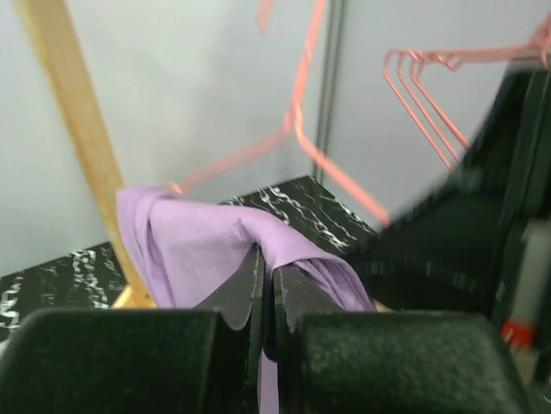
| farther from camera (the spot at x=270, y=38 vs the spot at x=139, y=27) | The spot at x=270, y=38 |
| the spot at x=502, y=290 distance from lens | 0.102 m |
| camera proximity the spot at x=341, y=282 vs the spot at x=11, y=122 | The spot at x=341, y=282 |
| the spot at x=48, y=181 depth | 0.602 m |
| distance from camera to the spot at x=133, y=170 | 0.676 m |
